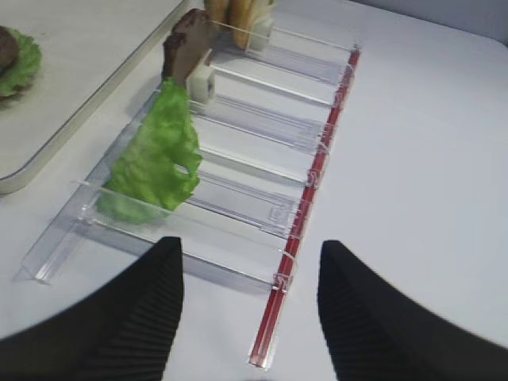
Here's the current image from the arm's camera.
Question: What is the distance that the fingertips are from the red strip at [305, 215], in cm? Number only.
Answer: 22.4

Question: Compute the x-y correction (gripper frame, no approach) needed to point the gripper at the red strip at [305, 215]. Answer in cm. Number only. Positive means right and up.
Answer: 4.6, -8.8

